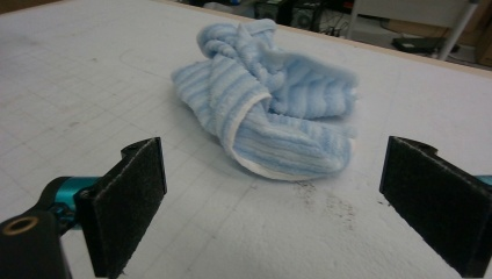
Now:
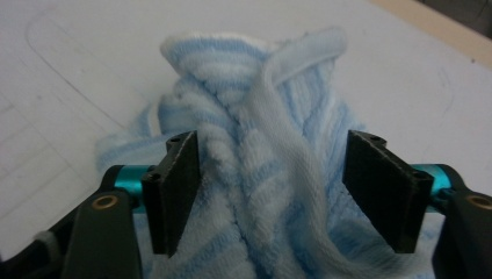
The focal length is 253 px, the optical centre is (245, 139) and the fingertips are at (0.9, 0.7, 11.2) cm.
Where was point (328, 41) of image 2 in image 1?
[266, 22]
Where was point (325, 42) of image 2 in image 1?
[265, 22]
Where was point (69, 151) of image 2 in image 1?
[151, 91]
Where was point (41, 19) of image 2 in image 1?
[126, 53]
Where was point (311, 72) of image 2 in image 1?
[262, 34]
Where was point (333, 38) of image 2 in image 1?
[268, 21]
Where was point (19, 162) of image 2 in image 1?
[129, 96]
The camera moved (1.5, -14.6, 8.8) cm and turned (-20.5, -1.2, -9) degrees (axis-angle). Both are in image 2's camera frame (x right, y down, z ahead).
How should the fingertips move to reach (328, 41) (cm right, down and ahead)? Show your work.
Match in image 1: (266, 22)
Lens distortion: small
Corrected for the turn = (266, 22) rotated by (20.5, 1.2, 9) degrees = (310, -110)
Disparity in y = -110 − 41 = -151 px
Pixels from centre = -110 − 139 = -249 px
Depth = (focal length × move down − pixels from centre × move ahead) ÷ disparity = (253 × (-14.6) − (-249) × 8.8) ÷ (-151) = (-3693.8 − (-2191.2)) ÷ (-151) = -1502.6 ÷ (-151) = 10.0 cm
Right of the camera = (x − centre x) × depth ÷ focal length = (328 − 245) × 10.0 ÷ 253 = 3.3 cm
Down from the camera = (y − centre y) × depth ÷ focal length = (41 − 139) × 10.0 ÷ 253 = -3.9 cm
Offset = (right, down, depth) − fingertips = (3.3, -3.9, 10.0) − (0.9, 0.7, 11.2) = (2.4, -4.6, -1.2) cm
Between the fingers? no
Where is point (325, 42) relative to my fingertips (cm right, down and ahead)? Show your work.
Match in image 1: (265, 22)
Lens distortion: small
Corrected for the turn = (265, 22) rotated by (20.5, 1.2, 9) degrees = (309, -110)
Disparity in y = -110 − 42 = -152 px
Pixels from centre = -110 − 139 = -249 px
Depth = (focal length × move down − pixels from centre × move ahead) ÷ disparity = (253 × (-14.6) − (-249) × 8.8) ÷ (-152) = (-3693.8 − (-2191.2)) ÷ (-152) = -1502.6 ÷ (-152) = 9.9 cm
Right of the camera = (x − centre x) × depth ÷ focal length = (325 − 245) × 9.9 ÷ 253 = 3.1 cm
Down from the camera = (y − centre y) × depth ÷ focal length = (42 − 139) × 9.9 ÷ 253 = -3.8 cm
Offset = (right, down, depth) − fingertips = (3.1, -3.8, 9.9) − (0.9, 0.7, 11.2) = (2.2, -4.5, -1.3) cm
Between the fingers? no
